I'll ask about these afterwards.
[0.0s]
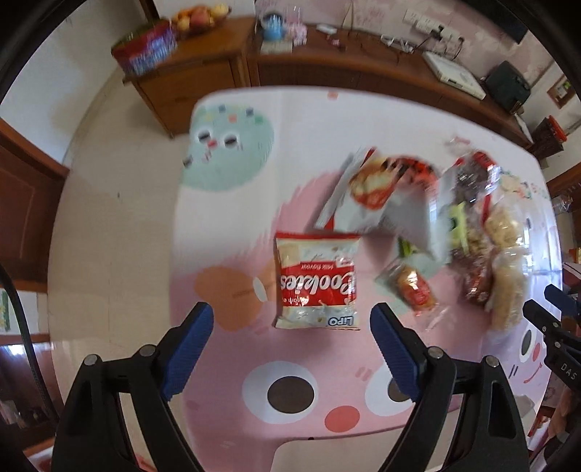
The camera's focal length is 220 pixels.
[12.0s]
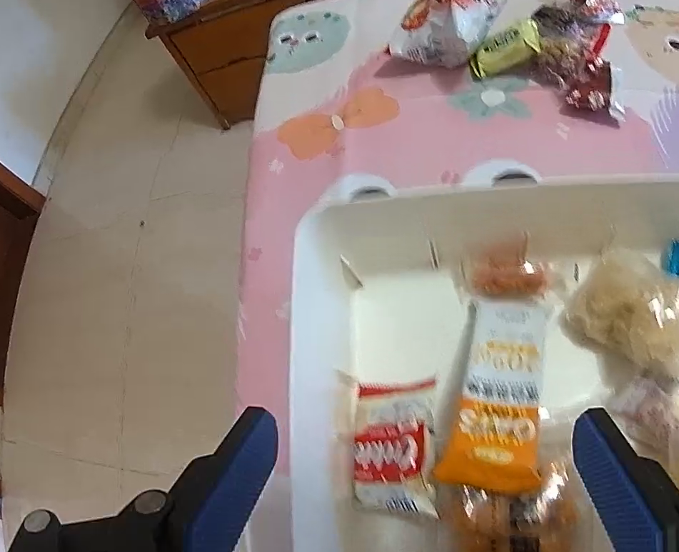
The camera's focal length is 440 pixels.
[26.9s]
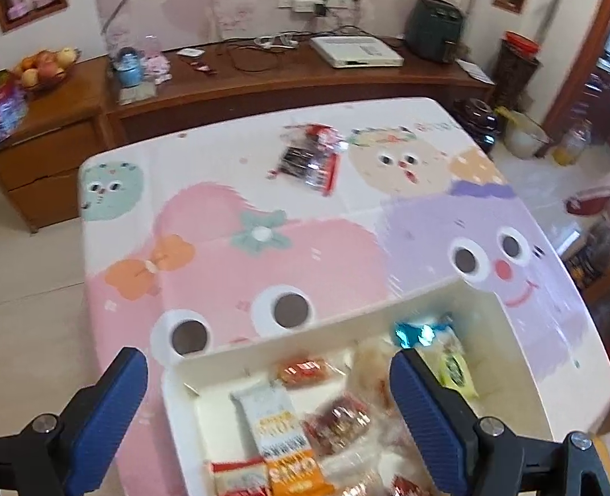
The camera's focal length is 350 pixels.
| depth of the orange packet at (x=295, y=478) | 23.7 cm |
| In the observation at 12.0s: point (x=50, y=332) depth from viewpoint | 134.5 cm |
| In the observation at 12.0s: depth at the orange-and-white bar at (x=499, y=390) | 21.3 cm |
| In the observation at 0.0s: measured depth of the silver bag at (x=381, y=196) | 13.8 cm |
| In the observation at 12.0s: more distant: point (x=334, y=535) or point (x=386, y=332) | point (x=386, y=332) |
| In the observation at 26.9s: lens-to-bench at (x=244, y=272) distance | 38.7 cm |
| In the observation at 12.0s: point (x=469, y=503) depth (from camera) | 19.6 cm |
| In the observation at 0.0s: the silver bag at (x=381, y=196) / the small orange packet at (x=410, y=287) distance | 8.1 cm |
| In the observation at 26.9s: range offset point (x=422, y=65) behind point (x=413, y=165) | 86.8 cm |
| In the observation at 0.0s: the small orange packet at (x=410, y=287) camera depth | 16.2 cm |
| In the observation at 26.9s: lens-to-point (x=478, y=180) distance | 52.7 cm |
